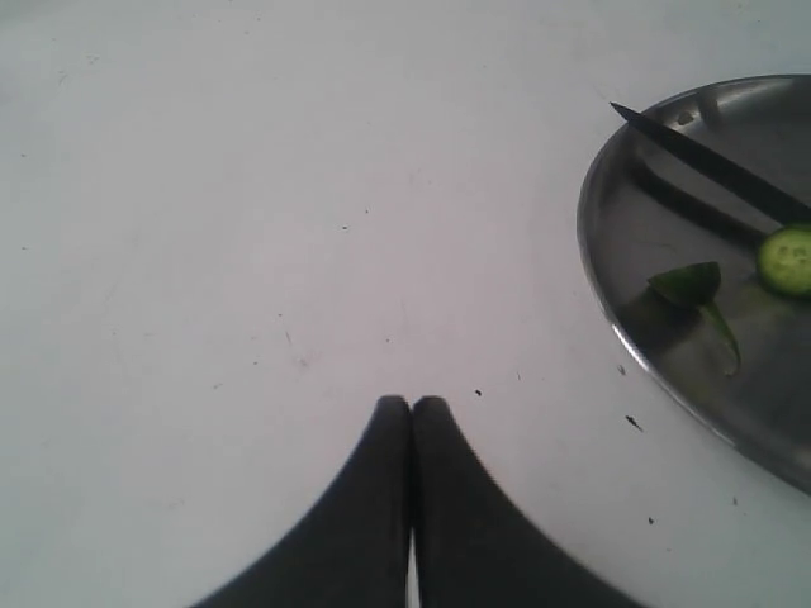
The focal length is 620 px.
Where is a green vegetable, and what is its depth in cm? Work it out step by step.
Location: (783, 253)
Endpoints: (783, 228), (783, 294)
Apparent span = 294 − 228 = 66 px
True span ≈ 2.9 cm
Distance from the camera = focal length × true span ÷ apparent span = 620 × 2.9 ÷ 66 = 27.2 cm
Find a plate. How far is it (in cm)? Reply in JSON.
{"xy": [635, 237], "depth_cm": 28.5}
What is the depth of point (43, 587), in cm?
20.2
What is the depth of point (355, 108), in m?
0.370
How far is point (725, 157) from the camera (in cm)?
31.6
